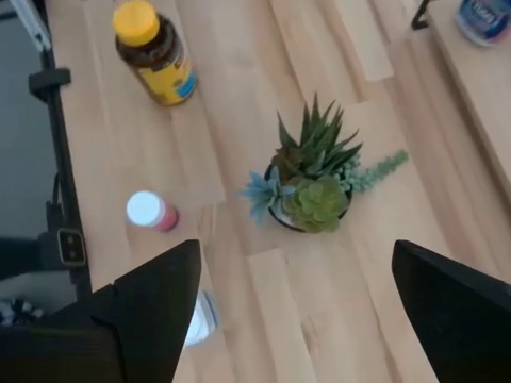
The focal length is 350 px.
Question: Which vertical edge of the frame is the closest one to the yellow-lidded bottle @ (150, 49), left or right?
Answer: Left

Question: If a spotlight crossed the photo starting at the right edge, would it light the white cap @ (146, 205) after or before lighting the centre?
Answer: After

